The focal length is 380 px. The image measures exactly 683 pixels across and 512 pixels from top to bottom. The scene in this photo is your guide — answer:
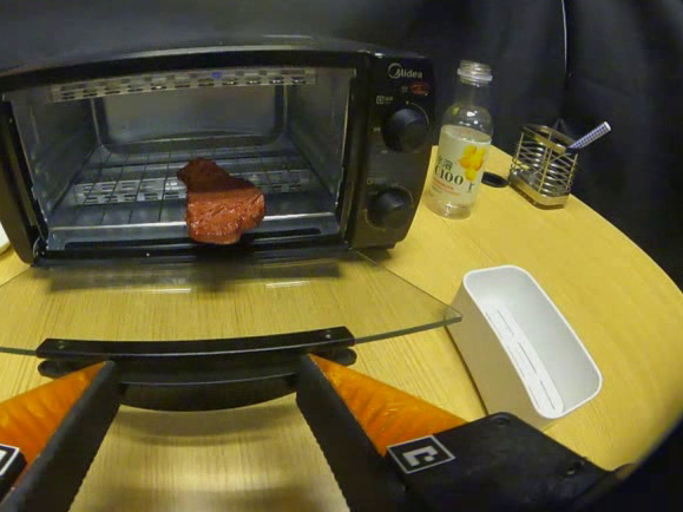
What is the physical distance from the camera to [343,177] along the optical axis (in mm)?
264

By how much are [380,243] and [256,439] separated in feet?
0.622

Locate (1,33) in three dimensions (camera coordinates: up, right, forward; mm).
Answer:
(362, -455, 276)

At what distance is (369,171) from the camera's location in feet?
0.838

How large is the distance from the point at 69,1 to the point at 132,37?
12.3 centimetres

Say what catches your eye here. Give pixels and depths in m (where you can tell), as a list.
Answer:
- white rectangular tray [530,341]
- black electric oven [393,130]: 0.234 m
- wire caddy [545,164]
- drink bottle [463,142]: 0.349 m

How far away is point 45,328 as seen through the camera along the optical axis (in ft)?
0.681

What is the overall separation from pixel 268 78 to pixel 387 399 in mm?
198

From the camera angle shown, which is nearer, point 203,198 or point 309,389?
point 309,389

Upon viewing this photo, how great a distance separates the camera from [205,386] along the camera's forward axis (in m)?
0.133

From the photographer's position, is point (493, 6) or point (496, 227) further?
point (493, 6)

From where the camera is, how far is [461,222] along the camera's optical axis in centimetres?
40.6

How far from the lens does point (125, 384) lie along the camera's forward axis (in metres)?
0.123

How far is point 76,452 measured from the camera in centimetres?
7.5

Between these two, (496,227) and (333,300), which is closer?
(333,300)

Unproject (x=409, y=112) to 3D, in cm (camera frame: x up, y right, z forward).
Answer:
(10.2, 5.1, 23.0)

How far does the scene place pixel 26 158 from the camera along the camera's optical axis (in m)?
0.190

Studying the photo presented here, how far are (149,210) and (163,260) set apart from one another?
56 millimetres
